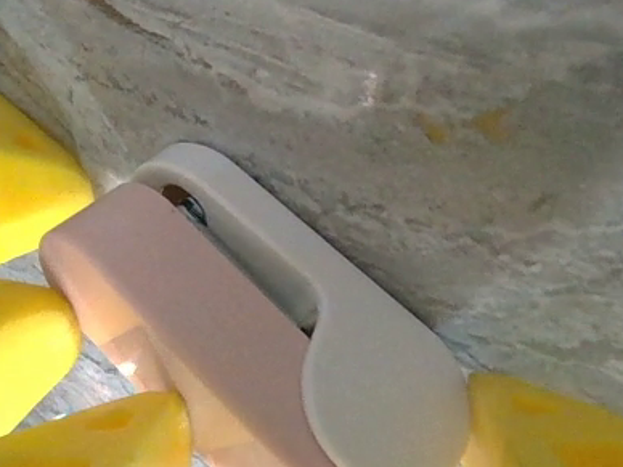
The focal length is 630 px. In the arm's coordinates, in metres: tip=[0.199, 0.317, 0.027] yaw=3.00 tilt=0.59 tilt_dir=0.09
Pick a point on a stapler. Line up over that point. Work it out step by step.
Stapler: at (267, 382)
Going straight down, the gripper lands at: (322, 409)
Error right in the image ≈ -0.005 m
Error up in the image ≈ 0.011 m
Image right, in the arm's axes = (cos(yaw), sin(yaw)) = (cos(3.00), sin(3.00)) = (-0.990, 0.141)
Image up, in the arm's axes = (-sin(yaw), cos(yaw)) = (-0.141, -0.990)
Move = error right · image right + error up · image up = -0.005 · (-0.990, 0.141) + 0.011 · (-0.141, -0.990) = (0.003, -0.012) m
Goal = tip + move = (0.199, 0.317) + (0.003, -0.012) = (0.202, 0.305) m
Distance to move = √(0.003² + (-0.012)²) = 0.012 m
Lined up before moving (within 0.02 m)? 0.012 < 0.02, so yes
